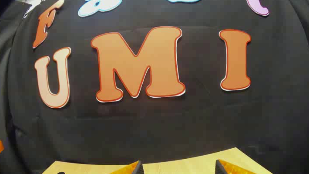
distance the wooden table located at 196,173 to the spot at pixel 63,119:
28 inches
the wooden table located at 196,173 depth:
18 inches
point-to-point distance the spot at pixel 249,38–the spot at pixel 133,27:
20 inches
